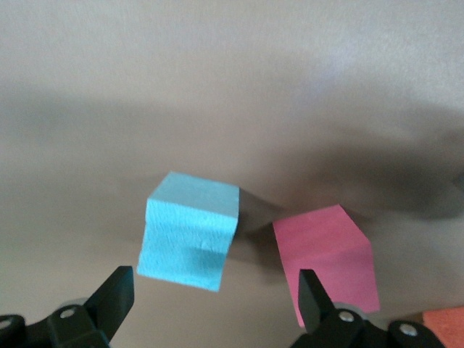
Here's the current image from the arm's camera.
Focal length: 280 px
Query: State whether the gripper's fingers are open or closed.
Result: Open
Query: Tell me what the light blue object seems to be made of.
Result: It looks like foam or a similar soft material with a slightly textured surface.
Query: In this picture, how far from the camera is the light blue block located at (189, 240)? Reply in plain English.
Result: I'd say 0.183 meters.
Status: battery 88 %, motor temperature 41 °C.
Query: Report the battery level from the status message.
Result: The battery level is 88 %.
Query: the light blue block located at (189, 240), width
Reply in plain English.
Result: 0.057 meters wide.
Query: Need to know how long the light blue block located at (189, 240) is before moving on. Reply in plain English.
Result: Around 0.081 meters, longest side.
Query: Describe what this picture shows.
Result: A light blue block and a pink block sit on a plain greyish surface, with part of an orange object at the right edge and black gripper fingers at the bottom.
